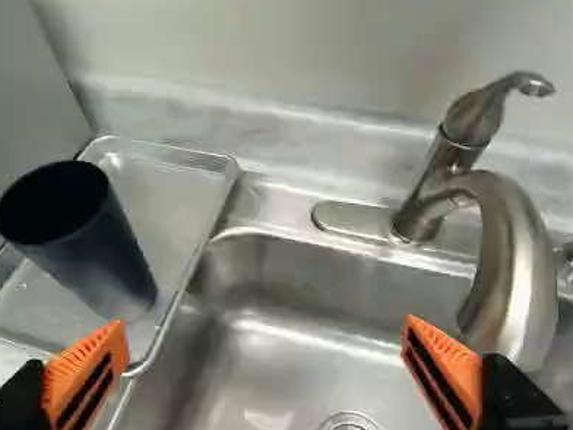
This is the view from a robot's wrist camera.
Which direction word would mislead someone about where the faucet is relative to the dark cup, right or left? left
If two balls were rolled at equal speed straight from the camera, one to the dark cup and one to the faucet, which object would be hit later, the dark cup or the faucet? the dark cup
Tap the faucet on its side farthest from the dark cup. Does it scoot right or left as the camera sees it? left
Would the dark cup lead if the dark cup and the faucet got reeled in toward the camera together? no
